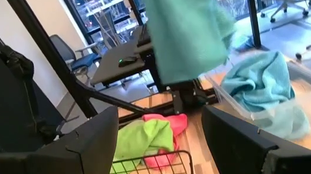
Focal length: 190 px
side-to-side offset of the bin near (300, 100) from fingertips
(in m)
I'd say 0.300 metres right.
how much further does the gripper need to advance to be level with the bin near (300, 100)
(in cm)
24.3 centimetres.
